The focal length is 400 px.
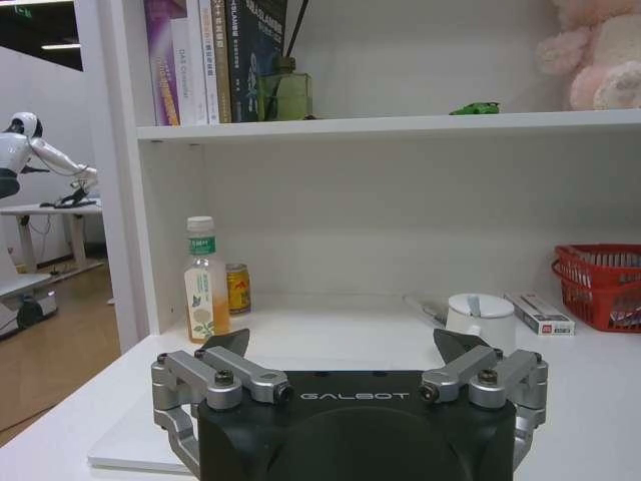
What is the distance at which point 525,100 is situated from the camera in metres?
0.74

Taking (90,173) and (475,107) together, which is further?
(90,173)

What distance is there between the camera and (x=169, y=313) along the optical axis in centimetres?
71.2

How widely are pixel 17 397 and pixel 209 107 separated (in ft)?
6.45

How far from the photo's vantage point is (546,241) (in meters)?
0.79

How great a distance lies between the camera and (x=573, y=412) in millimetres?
448

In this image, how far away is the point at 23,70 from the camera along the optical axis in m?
3.79

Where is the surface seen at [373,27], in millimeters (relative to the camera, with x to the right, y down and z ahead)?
(97, -419, 750)

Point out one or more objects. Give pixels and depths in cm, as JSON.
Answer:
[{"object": "green cap", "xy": [200, 224], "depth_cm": 61.5}, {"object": "short orange-and-yellow can", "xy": [237, 290], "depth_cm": 74.3}]

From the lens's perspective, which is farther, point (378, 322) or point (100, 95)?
point (100, 95)

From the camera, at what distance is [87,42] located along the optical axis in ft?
2.72

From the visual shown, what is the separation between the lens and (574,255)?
69.3cm

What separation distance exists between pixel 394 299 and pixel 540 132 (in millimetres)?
408

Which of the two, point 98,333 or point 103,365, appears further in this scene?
point 98,333

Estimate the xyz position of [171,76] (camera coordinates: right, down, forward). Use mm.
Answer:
(-247, -279, 643)

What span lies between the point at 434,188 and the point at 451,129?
0.25 m

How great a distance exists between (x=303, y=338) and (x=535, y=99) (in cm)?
61.5

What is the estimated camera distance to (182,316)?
0.76 meters
